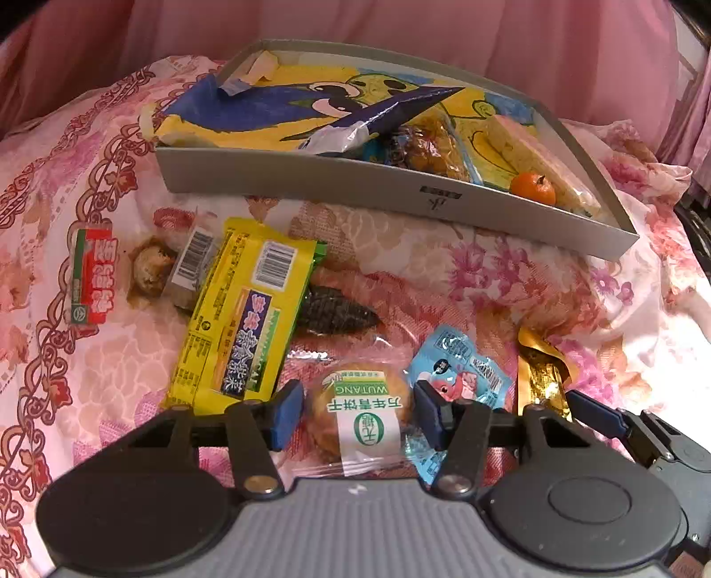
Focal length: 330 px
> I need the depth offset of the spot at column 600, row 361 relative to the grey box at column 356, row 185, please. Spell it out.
two inches
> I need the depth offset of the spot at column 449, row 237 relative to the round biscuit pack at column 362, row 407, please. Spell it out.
three inches
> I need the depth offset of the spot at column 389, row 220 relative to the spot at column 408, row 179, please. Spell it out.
one inch
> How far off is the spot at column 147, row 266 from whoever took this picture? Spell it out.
seven inches
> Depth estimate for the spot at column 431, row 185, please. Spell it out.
seven inches
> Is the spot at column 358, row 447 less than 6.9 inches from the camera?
yep
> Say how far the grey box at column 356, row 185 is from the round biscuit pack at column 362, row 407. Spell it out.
five inches
